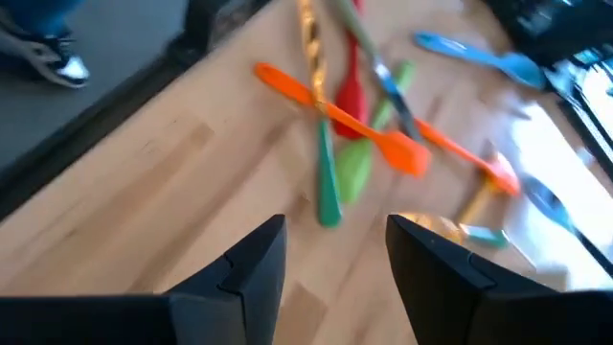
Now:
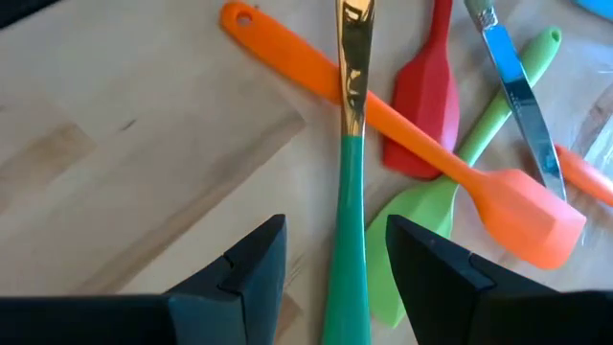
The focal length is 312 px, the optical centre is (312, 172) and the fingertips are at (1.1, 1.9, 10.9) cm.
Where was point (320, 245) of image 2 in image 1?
[312, 169]
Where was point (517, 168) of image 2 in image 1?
[397, 130]
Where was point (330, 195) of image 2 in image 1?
[314, 149]
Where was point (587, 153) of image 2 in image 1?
[432, 121]
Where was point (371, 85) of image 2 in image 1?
[325, 96]
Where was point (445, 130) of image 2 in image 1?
[361, 114]
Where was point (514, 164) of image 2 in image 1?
[397, 129]
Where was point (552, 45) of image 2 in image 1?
[411, 70]
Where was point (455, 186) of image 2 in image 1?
[369, 141]
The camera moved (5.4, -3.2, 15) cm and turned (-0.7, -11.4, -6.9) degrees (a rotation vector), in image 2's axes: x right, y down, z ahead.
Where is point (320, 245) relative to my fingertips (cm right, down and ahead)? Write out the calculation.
In image 1: (312, 169)
Lens distortion: small
Corrected for the turn = (312, 169) rotated by (0.7, 11.4, 6.9) degrees = (375, 169)
Parallax in y = 169 - 245 = -76 px
Pixels from centre = 169 - 172 = -3 px
Depth = (focal length · move down - pixels from centre · move ahead) / parallax = (312 · (-3.2) - (-3) · 15) / (-76) = (-998.4 - (-45)) / (-76) = -953.4 / (-76) = 12.5 cm
Right of the camera = (x - centre x) · depth / focal length = (320 - 312) · 12.5 / 312 = 0.3 cm
Down from the camera = (y - centre y) · depth / focal length = (245 - 172) · 12.5 / 312 = 2.9 cm
From the fingertips = (right, down, depth) - fingertips = (0.3, 2.9, 12.5) - (1.1, 1.9, 10.9) = (-0.8, 1.0, 1.6) cm
If I closed now, would that point be between the fingertips? maybe
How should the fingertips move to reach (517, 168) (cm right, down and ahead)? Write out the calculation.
In image 1: (397, 130)
Lens distortion: small
Corrected for the turn = (397, 130) rotated by (0.7, 11.4, 6.9) degrees = (474, 138)
Parallax in x = 474 - 517 = -43 px
Pixels from centre = 474 - 312 = 162 px
Depth = (focal length · move right - pixels from centre · move ahead) / parallax = (312 · 5.4 - 162 · 15) / (-43) = (1684.8 - 2430) / (-43) = -745.2 / (-43) = 17.3 cm
Right of the camera ≈ 11.5 cm
Down from the camera ≈ -0.2 cm
From the fingertips = (right, down, depth) - fingertips = (11.5, -0.2, 17.3) - (1.1, 1.9, 10.9) = (10.4, -2.1, 6.4) cm
If I closed now, would that point be between the fingertips? no
